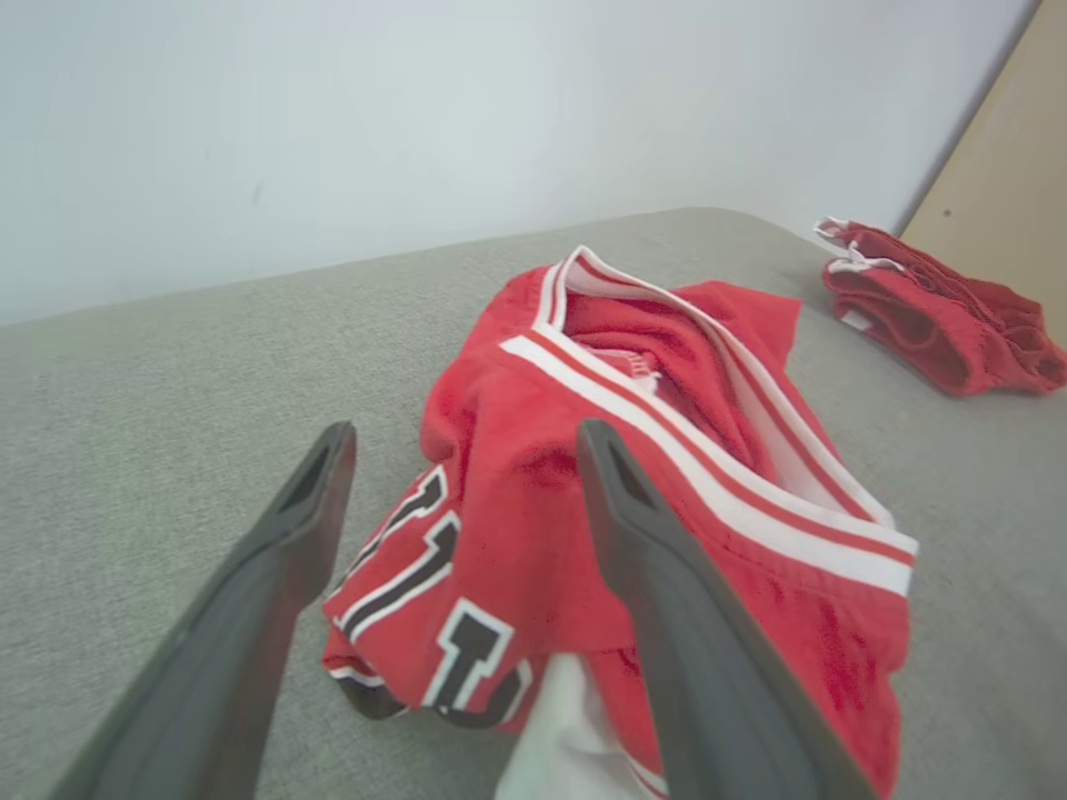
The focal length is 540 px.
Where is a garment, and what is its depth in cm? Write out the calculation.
Position in the image: (955, 323)
Edge pixels: (914, 366), (957, 273)
Size in the image = sqrt((957 - 914)^2 + (366 - 273)^2) = 102 px
Actual size ≈ 6.3 cm
Distance from the camera = focal length * actual size / size in the image = 540 * 6.3 / 102 = 33.4 cm
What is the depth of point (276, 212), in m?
0.48
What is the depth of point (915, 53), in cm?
77.8
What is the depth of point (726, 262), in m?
0.43
